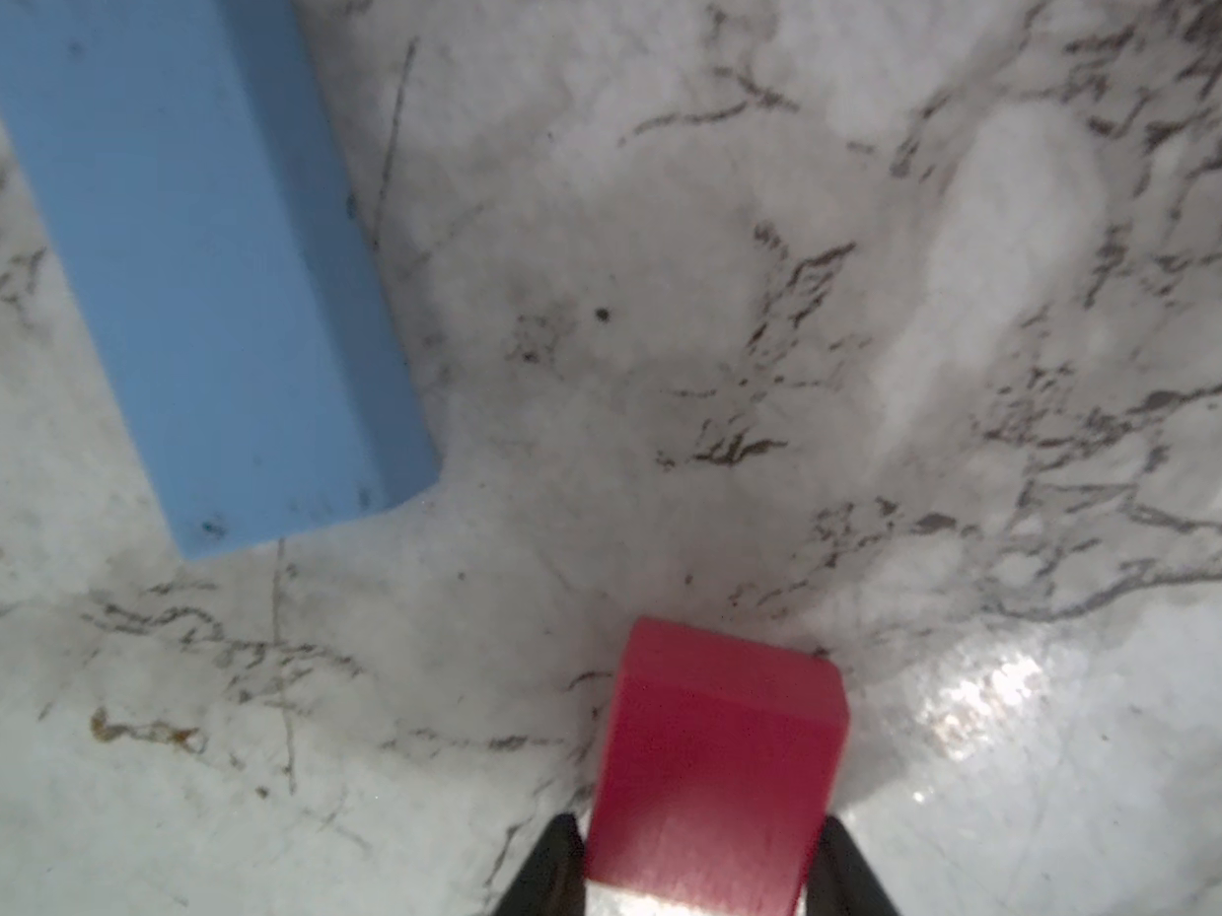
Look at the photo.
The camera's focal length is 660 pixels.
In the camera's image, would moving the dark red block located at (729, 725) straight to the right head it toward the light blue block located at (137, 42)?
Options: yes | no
no

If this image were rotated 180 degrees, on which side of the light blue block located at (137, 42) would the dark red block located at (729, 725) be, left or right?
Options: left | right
left

